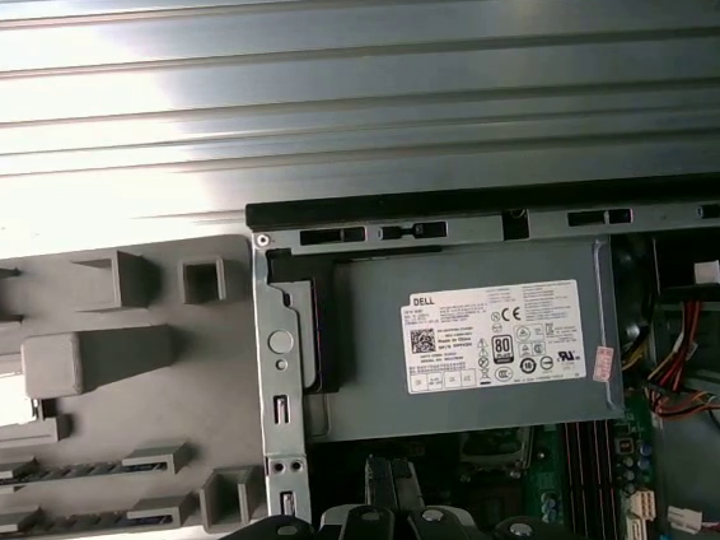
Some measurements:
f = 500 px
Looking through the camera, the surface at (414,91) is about 15.3 inches away.
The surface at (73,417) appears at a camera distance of 14.2 inches.
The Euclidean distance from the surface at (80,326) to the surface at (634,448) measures 16.1 inches.
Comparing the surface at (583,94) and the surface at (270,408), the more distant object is the surface at (583,94).
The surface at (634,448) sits 13.7 inches from the camera.
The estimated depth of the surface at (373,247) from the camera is 8.2 inches.
